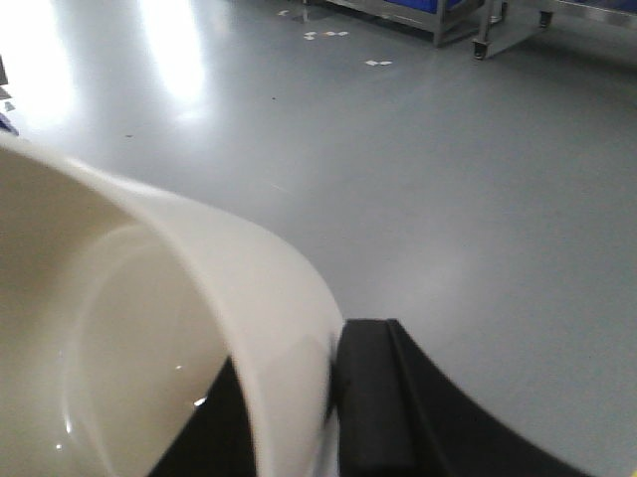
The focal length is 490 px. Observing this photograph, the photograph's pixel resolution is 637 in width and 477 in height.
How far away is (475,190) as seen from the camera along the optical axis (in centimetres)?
182.9

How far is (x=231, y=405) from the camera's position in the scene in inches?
3.31

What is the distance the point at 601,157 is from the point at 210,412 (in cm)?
219.8

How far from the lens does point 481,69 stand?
103.96 inches

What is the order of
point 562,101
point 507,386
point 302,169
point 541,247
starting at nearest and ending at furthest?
1. point 507,386
2. point 541,247
3. point 302,169
4. point 562,101

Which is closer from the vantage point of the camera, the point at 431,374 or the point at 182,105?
the point at 431,374

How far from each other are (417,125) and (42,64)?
2.322 m

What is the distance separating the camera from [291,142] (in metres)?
2.169

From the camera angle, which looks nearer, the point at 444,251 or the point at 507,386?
the point at 507,386

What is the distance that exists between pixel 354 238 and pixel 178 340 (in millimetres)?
1499

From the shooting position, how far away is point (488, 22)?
263.3 cm

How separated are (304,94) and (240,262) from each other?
8.217ft

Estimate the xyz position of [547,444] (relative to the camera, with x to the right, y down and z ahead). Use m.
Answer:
(0.506, 0.494, 1.086)

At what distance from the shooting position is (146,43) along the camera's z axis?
10.525 feet

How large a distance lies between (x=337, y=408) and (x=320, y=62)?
2.907 meters

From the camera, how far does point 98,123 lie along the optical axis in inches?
93.85

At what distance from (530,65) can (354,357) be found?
2902mm

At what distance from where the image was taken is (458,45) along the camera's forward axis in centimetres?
291.2

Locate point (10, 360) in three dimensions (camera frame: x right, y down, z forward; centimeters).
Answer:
(-10.0, 4.6, 16.1)

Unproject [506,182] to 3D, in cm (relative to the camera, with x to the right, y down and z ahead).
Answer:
(70.9, -14.5, 185.5)

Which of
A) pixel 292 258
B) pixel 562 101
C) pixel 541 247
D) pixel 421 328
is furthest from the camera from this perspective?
pixel 562 101

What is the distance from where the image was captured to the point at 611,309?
1375 mm
